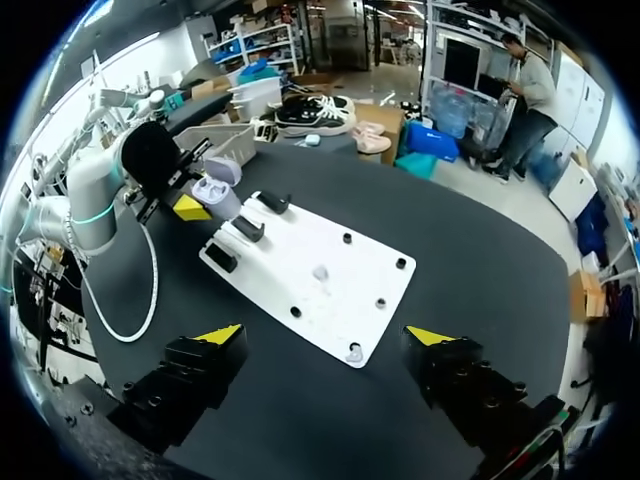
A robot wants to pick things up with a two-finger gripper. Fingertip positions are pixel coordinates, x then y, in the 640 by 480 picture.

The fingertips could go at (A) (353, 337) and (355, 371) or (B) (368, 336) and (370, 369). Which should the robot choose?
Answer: A

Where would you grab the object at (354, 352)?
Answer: [[342, 346], [367, 364]]

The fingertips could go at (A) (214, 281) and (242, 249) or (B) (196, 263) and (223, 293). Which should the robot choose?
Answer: A

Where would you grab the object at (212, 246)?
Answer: [[215, 272], [232, 250]]

